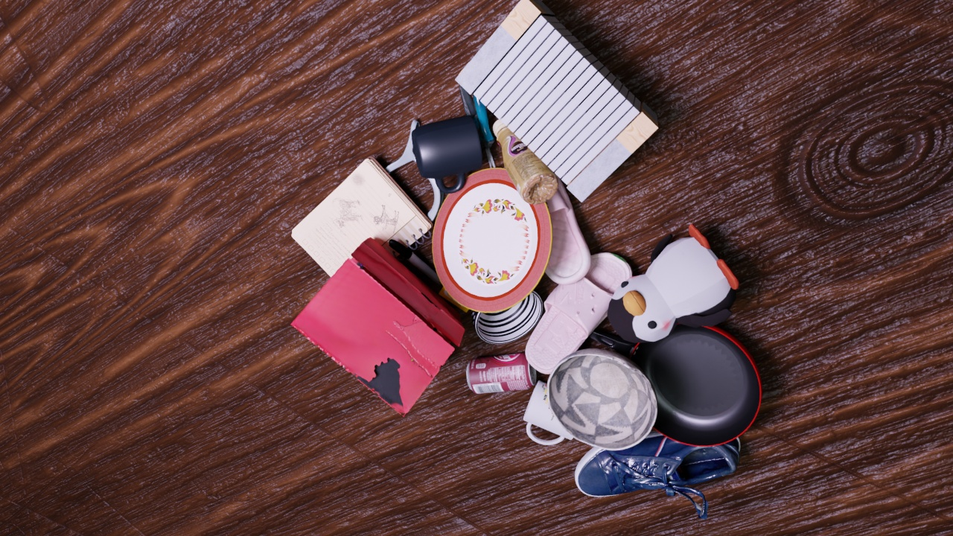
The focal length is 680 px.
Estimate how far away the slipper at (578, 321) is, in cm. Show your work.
Edge pixels: (620, 257), (528, 362)
True size across the view ≈ 22.7 cm
Apparent size = √((620 − 528)² + (362 − 257)²) = 140 px
Depth = focal length × true size / apparent size = 680 × 22.7 / 140 = 110.3 cm
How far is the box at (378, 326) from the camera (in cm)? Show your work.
Edge pixels: (329, 278), (439, 372)
True size across the view ≈ 21.8 cm
Apparent size = √((439 − 329)² + (372 − 278)²) = 145 px
Depth = focal length × true size / apparent size = 680 × 21.8 / 145 = 102.2 cm
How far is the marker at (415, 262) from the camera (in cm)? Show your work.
Edge pixels: (387, 241), (437, 276)
True size across the view ≈ 10.4 cm
Apparent size = √((437 − 387)² + (276 − 241)²) = 61 px
Depth = focal length × true size / apparent size = 680 × 10.4 / 61 = 115.9 cm
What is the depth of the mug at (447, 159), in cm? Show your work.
Edge pixels: (447, 119), (447, 193)
True size across the view ≈ 11.7 cm
Apparent size = 193 − 119 = 74 px
Depth = focal length × true size / apparent size = 680 × 11.7 / 74 = 107.5 cm
